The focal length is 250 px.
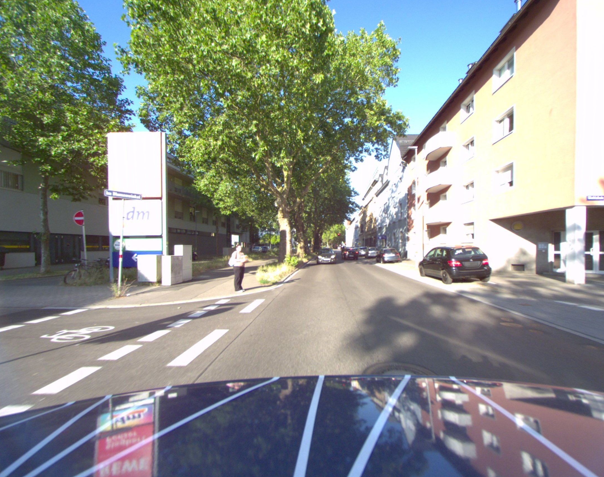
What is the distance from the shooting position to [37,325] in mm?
5997

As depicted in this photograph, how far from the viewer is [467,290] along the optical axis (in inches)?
367

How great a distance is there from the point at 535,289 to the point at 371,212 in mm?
48588

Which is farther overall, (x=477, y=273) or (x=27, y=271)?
(x=27, y=271)

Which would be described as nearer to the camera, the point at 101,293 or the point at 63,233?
the point at 101,293

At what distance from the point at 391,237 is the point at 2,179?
3760 cm

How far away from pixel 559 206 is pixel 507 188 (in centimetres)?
372

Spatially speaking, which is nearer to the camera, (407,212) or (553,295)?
(553,295)

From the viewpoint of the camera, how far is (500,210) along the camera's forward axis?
12651 millimetres

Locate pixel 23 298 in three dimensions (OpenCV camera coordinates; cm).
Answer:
(-885, 195, 884)

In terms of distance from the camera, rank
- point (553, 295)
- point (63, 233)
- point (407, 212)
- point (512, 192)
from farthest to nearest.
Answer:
point (407, 212) → point (63, 233) → point (512, 192) → point (553, 295)

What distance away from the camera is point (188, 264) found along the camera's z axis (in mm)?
11263

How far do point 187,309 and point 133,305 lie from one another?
1762 millimetres

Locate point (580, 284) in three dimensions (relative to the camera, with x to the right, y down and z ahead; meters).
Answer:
(10.33, 1.68, 8.53)

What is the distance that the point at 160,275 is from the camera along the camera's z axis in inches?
393

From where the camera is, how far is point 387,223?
132 ft

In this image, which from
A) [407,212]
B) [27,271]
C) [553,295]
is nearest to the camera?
[553,295]

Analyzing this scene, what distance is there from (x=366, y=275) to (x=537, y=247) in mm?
8714

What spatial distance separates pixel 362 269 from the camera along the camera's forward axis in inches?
704

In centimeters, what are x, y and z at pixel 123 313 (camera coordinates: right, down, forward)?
(-466, 198, 706)

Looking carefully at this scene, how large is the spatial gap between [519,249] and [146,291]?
57.0 feet

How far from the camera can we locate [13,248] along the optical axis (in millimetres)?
18323

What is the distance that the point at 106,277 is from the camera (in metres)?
11.4
